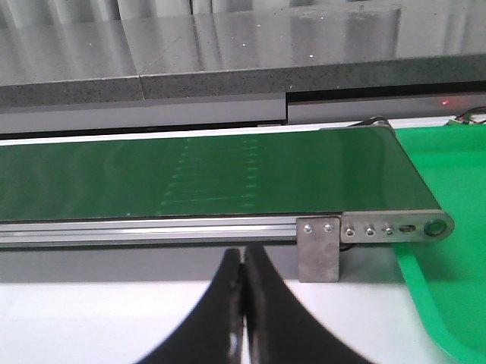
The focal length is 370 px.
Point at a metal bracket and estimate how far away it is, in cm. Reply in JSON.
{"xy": [317, 233], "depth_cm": 28.9}
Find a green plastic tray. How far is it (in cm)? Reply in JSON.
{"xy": [444, 272], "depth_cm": 30.5}
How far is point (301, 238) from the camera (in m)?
0.293
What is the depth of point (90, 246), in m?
0.392
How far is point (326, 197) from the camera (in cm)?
30.0
